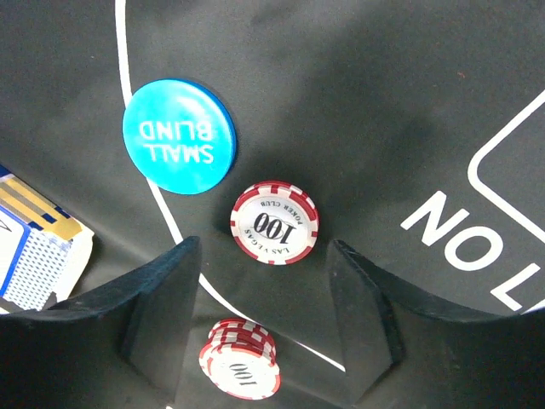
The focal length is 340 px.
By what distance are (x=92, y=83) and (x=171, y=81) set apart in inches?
1.56

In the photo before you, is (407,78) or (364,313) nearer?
(364,313)

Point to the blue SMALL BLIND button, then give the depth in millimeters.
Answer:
(177, 136), 142 millimeters

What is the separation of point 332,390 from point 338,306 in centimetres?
10.5

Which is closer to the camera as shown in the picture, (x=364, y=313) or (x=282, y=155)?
(x=364, y=313)

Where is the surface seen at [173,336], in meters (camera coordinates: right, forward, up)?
(-0.032, 0.110, -0.044)

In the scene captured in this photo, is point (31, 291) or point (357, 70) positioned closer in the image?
point (357, 70)

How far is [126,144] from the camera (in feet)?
0.486

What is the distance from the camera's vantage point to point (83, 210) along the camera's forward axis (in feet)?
0.580

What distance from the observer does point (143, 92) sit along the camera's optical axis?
13.6 cm

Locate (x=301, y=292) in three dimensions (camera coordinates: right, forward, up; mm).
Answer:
(16, 173, -46)

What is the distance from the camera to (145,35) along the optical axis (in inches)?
5.14

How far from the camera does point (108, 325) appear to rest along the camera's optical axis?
6.6 cm

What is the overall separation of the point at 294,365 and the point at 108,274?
0.400ft

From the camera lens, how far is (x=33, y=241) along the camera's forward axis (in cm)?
16.6

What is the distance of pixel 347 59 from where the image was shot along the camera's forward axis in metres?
0.121

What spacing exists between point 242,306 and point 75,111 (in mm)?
127

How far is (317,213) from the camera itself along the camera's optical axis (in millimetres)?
147
